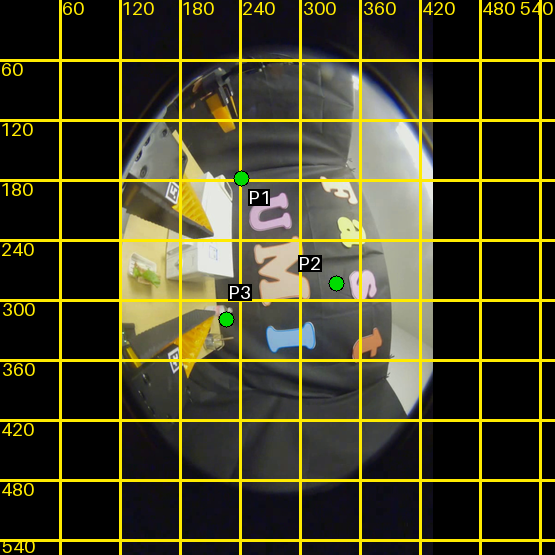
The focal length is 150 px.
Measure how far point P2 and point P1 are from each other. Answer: 114.3 centimetres
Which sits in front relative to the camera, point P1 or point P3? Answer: point P3
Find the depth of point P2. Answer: 78.2 centimetres
